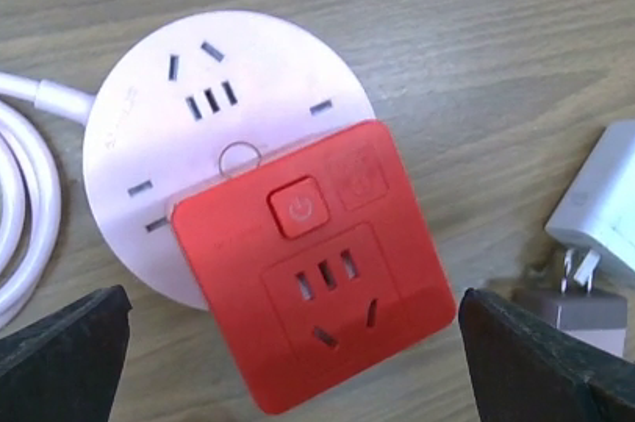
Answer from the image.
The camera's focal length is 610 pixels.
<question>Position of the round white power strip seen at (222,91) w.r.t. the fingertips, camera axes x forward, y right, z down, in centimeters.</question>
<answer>(5.0, -2.5, -6.3)</answer>
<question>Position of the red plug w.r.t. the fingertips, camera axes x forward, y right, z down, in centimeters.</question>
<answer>(0.2, 0.4, -1.0)</answer>
